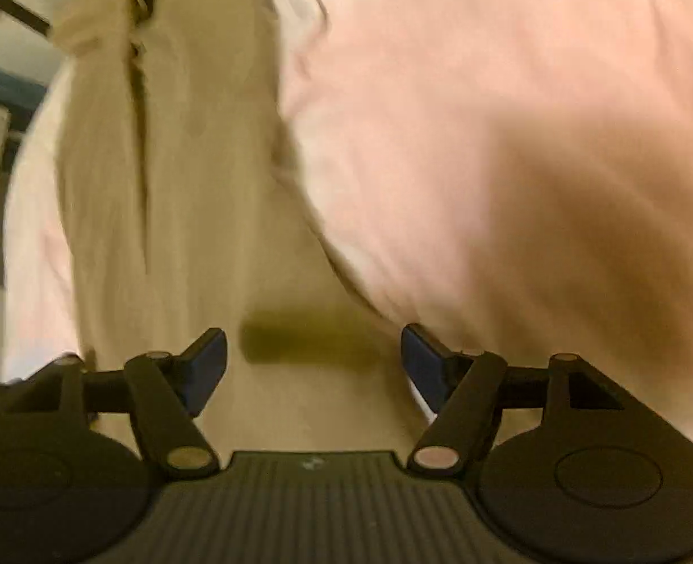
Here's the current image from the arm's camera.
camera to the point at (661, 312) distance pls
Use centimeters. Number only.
10
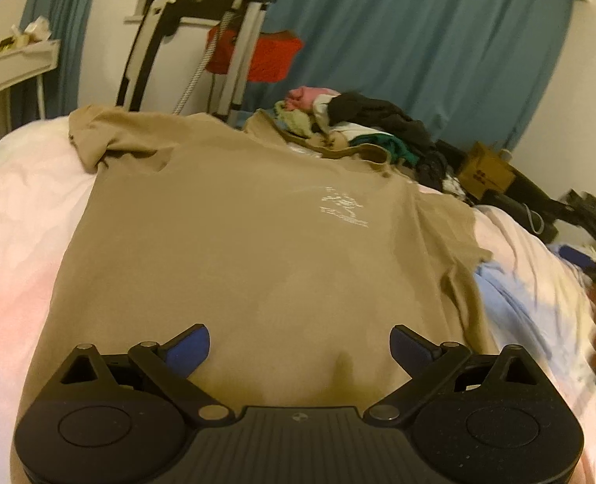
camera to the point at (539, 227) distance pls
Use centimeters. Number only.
100
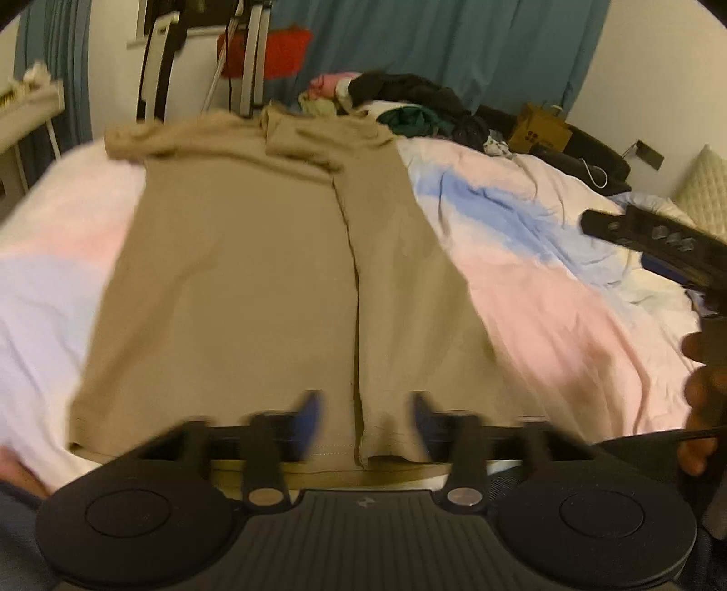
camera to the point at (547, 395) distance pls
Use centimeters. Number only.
27
